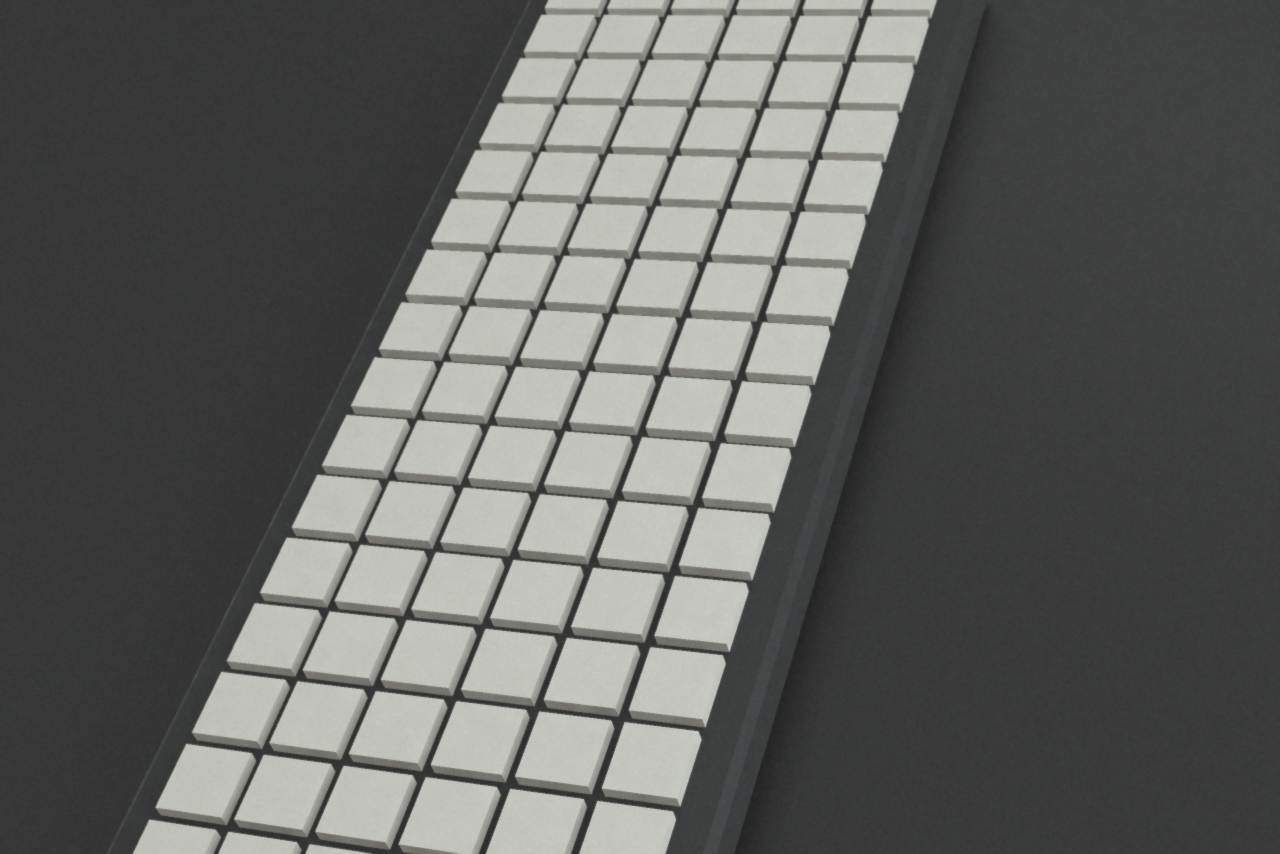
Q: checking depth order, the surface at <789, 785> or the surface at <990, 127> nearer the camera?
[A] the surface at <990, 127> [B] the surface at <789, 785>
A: [B] the surface at <789, 785>
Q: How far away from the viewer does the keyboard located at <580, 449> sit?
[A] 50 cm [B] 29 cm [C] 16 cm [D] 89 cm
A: [A] 50 cm
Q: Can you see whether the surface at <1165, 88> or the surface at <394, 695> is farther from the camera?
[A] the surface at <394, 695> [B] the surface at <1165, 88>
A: [B] the surface at <1165, 88>
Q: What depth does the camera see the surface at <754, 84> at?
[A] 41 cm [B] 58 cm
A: [B] 58 cm
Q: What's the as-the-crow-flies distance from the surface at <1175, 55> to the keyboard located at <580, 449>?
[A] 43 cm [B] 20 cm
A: [B] 20 cm
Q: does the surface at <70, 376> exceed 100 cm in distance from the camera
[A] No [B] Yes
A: [A] No
